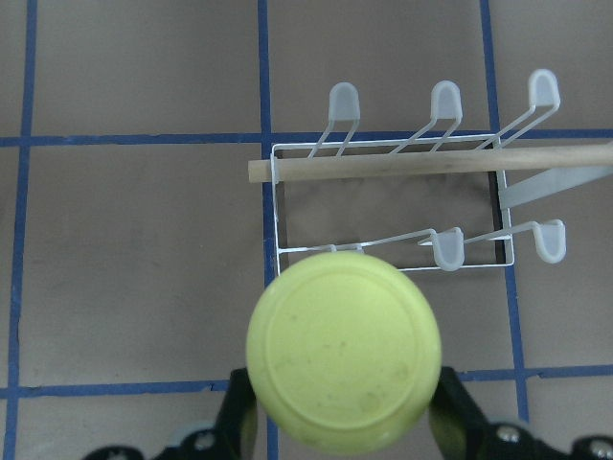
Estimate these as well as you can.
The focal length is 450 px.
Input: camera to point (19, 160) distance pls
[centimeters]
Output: About 43.5 cm from the camera.
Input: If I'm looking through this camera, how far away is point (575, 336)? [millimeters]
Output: Around 435 mm.
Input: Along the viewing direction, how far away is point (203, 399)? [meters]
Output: Depth: 0.415 m.
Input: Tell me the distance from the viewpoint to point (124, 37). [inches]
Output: About 17.9 in.
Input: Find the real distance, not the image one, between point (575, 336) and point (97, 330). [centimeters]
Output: Just about 46.1 cm.
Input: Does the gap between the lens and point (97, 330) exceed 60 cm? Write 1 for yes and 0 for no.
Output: 0
